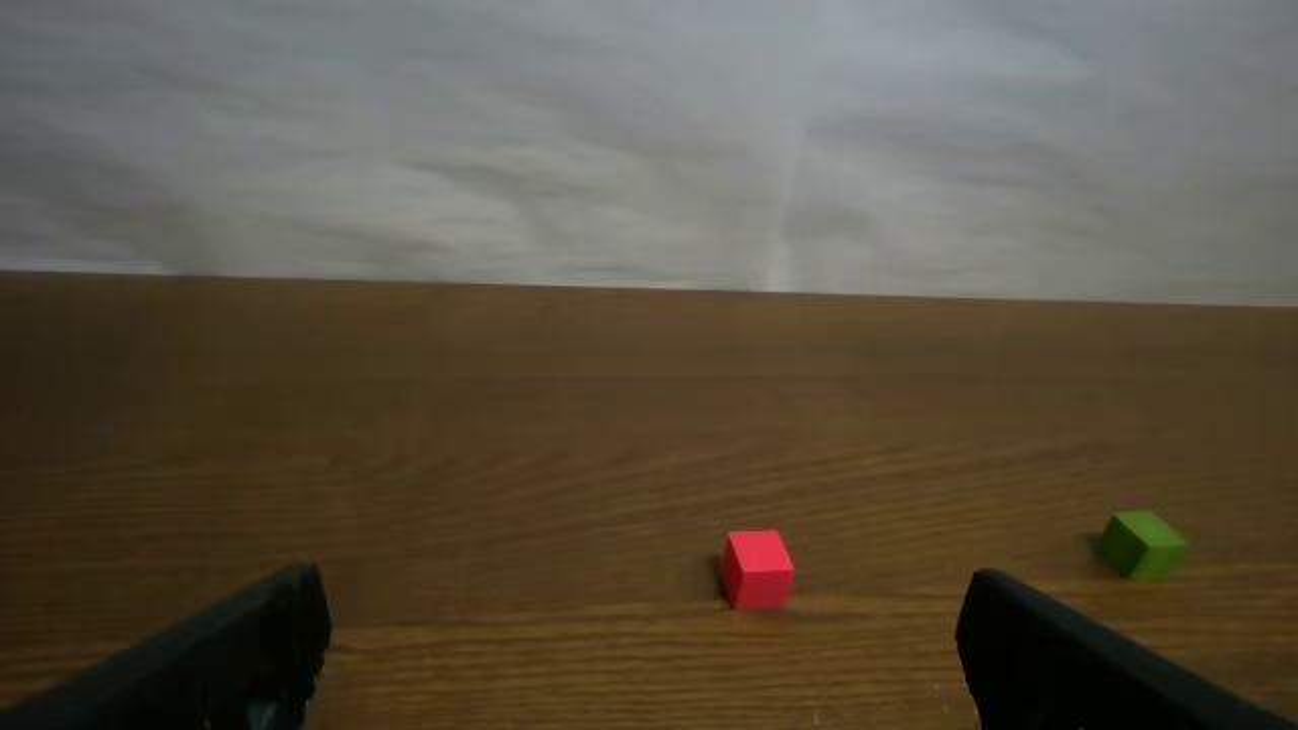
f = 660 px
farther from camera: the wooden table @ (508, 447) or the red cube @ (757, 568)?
the wooden table
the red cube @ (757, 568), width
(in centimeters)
about 3.6cm
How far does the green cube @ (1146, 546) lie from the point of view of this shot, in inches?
about 13.9in
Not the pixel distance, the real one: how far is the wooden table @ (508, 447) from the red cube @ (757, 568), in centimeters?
about 17.8cm
